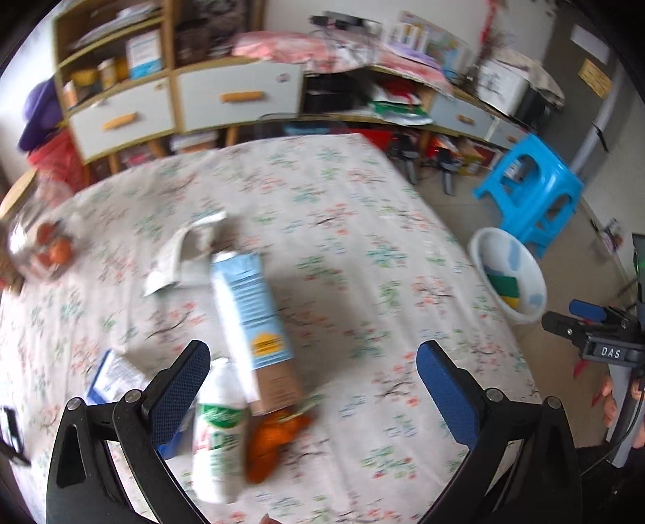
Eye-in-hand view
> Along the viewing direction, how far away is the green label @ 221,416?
Around 5.7 inches
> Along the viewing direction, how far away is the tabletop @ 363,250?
Around 11.2 inches
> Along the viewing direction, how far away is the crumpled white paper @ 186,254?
Around 8.7 inches
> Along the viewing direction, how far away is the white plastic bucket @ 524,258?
Around 14.4 inches
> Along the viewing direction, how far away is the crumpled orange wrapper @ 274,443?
Around 6.0 inches
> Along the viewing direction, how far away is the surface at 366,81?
Around 29.7 inches
